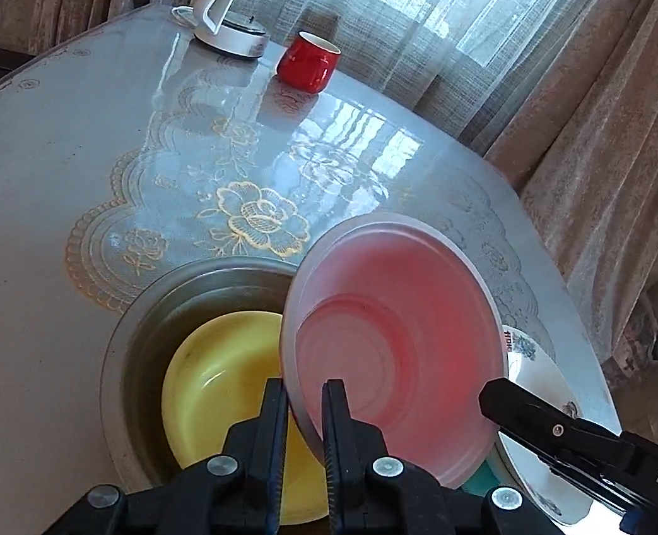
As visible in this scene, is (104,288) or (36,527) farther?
(104,288)

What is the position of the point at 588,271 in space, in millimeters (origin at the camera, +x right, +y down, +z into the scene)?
(925, 3, 1153)

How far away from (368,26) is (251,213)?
0.912 meters

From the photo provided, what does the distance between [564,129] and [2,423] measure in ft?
4.288

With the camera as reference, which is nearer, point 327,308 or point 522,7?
point 327,308

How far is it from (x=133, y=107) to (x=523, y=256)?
2.131ft

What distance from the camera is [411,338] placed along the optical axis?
0.181 meters

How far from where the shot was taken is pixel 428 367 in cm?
17.7

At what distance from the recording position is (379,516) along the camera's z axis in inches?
2.58

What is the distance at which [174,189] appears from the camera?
30.7cm

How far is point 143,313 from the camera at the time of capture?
0.166 m

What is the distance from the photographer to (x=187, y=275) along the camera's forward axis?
194 mm

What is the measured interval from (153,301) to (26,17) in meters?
1.407

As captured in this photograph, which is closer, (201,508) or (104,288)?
(201,508)

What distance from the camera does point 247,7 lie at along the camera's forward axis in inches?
32.60

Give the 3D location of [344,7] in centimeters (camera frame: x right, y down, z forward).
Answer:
(5.7, -75.0, 93.6)

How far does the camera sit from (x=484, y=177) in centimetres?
83.6

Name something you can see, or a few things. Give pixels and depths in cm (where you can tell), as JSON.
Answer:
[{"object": "yellow bowl", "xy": [219, 390], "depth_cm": 18.0}, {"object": "metal basin", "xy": [131, 352], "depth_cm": 15.2}, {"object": "white kettle", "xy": [232, 11]}, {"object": "red cup", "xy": [308, 62], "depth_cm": 55.8}]
